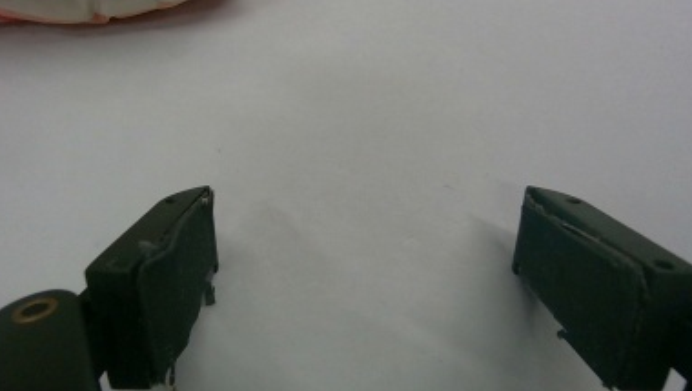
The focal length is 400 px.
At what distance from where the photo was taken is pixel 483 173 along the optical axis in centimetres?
12.1

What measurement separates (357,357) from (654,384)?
0.06m

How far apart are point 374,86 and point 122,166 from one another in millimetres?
84

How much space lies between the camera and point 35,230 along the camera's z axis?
10.7 centimetres

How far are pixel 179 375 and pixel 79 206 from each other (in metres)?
0.06

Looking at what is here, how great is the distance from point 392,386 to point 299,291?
0.103ft

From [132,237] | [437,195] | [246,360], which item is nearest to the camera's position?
[132,237]

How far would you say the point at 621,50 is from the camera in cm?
14.8

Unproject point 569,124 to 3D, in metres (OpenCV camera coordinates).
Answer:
(0.073, -0.023, 0.131)

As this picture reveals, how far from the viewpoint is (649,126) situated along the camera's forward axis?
0.434ft

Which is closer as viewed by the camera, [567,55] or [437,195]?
[437,195]

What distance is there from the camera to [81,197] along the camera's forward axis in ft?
0.37

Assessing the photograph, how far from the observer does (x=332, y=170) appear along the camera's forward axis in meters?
0.12

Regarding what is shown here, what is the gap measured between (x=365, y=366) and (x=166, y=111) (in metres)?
0.10

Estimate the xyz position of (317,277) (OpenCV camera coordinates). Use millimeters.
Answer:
(-7, 21, 104)

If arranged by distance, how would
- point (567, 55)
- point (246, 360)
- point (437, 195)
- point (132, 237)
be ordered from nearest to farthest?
point (132, 237), point (246, 360), point (437, 195), point (567, 55)

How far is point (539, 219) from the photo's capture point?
3.23 inches

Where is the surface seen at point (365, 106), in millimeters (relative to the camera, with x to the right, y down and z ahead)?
(6, -30, 131)

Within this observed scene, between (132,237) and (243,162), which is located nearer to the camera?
(132,237)

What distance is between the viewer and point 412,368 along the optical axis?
3.76 inches

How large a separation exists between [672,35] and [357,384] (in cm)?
17.2

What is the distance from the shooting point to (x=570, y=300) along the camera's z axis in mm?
74

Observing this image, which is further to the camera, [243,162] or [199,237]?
[243,162]
